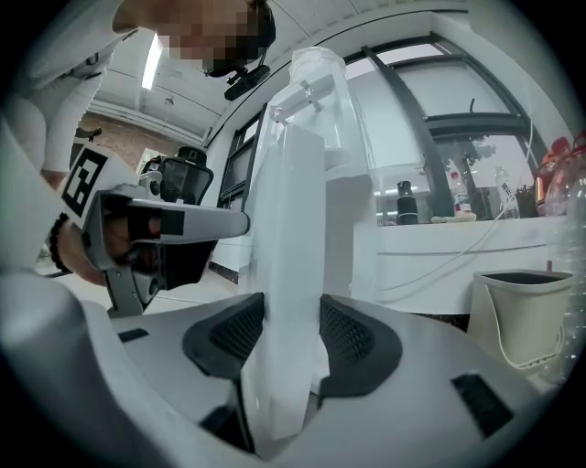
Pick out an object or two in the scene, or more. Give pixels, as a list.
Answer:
- cream bin (522, 312)

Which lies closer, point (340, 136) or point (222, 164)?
point (340, 136)

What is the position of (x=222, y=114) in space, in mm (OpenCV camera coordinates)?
(-1450, -2438, 2295)

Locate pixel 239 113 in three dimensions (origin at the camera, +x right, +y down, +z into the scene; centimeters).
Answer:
(-97.2, -217.7, 209.7)

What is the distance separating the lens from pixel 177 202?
1.03 m

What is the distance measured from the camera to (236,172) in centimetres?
221.3

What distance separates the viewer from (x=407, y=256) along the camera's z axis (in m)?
0.39

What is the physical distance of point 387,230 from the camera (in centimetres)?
45.4

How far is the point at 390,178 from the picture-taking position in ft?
2.31

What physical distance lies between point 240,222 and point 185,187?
4.684 ft

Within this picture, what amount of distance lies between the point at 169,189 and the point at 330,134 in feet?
4.61

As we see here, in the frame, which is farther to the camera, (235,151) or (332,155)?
(235,151)

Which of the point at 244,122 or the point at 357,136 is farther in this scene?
the point at 244,122

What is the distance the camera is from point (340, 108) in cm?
23.5

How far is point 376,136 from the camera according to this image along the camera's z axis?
30.92 inches

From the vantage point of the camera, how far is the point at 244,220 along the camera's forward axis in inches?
4.50

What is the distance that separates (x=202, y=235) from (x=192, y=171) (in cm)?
143.0

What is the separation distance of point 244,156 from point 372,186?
2.44m
